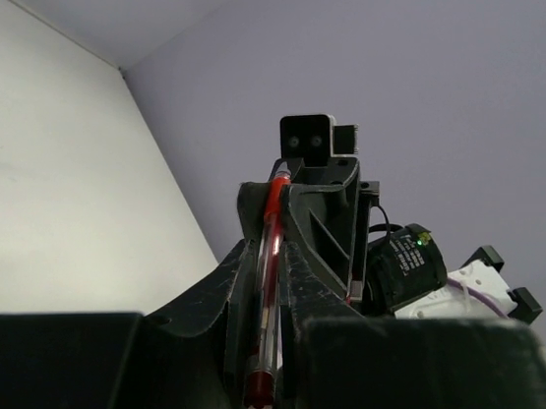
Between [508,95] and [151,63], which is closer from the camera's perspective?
[508,95]

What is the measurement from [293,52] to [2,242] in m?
0.694

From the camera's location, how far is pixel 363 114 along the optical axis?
0.820 m

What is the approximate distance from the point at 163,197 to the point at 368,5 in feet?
1.956

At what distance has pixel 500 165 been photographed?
753mm

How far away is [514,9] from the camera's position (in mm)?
757

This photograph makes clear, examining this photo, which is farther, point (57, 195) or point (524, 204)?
point (524, 204)

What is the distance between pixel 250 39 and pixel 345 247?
0.786 meters

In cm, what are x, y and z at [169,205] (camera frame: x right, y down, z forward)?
(-19.7, 0.3, 74.1)

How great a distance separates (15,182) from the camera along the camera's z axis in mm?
416

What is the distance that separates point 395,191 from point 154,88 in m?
0.616

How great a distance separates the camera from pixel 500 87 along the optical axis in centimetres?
75.7

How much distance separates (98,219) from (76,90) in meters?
0.268

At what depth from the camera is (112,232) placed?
526 mm

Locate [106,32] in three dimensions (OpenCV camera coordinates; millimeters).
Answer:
(-360, -372, 838)

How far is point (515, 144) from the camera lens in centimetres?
74.7

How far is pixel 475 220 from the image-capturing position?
760 millimetres

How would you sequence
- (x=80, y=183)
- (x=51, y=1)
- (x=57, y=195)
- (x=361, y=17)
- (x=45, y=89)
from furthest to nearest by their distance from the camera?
1. (x=361, y=17)
2. (x=51, y=1)
3. (x=45, y=89)
4. (x=80, y=183)
5. (x=57, y=195)

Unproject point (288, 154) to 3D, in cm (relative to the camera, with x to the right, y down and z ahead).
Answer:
(1.3, -3.9, 30.4)

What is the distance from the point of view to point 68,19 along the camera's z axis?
0.763 m

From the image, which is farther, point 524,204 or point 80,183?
point 524,204

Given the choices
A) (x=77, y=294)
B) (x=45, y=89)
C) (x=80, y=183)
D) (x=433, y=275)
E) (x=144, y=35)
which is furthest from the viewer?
(x=144, y=35)

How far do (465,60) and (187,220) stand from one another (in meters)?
0.656
